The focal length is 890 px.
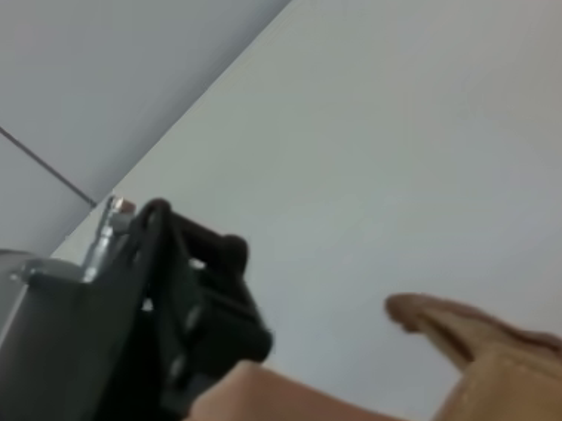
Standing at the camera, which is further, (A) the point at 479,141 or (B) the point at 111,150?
(B) the point at 111,150

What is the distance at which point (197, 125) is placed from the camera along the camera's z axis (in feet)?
2.528

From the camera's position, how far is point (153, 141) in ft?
2.683

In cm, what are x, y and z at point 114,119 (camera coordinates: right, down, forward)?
(-14.9, -8.2, 79.6)

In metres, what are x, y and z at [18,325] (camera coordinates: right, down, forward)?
(-0.085, 0.037, 0.289)

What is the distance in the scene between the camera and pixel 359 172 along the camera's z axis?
23.87 inches

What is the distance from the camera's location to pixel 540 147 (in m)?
0.520

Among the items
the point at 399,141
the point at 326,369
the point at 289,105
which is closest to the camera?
the point at 326,369

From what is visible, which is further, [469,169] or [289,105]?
[289,105]

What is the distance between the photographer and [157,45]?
0.786m

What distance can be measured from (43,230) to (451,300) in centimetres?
44.5

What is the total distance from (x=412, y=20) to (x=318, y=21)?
0.354 ft

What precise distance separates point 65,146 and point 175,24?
0.478 ft

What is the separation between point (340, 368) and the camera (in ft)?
1.704

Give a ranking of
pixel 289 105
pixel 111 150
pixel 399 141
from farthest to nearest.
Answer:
pixel 111 150
pixel 289 105
pixel 399 141

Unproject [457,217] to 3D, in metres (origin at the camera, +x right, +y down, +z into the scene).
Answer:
(0.101, 0.004, 0.528)

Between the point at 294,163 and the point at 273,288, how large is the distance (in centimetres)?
10.7

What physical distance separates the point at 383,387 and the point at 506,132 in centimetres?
16.9

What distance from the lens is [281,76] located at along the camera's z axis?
73.3 centimetres

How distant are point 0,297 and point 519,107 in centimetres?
35.6

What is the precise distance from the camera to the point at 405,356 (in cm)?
49.6

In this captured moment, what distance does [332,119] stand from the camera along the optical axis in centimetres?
65.7

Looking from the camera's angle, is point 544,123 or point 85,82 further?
point 85,82
